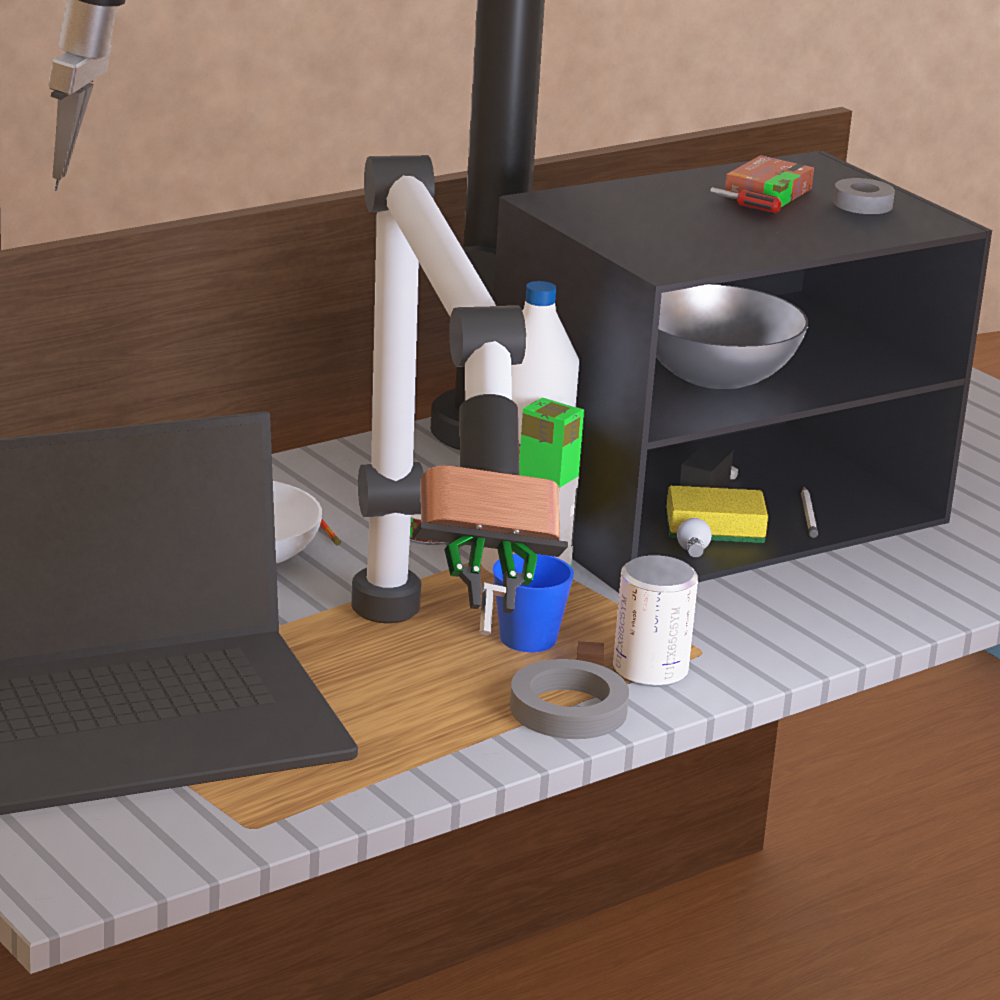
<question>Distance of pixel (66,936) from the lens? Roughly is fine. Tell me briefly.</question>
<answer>About 2.2 m from the camera.</answer>
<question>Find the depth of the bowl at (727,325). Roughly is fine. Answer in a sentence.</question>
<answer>Its depth is about 2.9 m.</answer>
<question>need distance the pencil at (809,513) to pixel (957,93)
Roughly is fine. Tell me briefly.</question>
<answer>Around 3.0 m, point to point.</answer>
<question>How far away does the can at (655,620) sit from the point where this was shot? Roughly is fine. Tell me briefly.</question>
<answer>2.6 m from the camera.</answer>
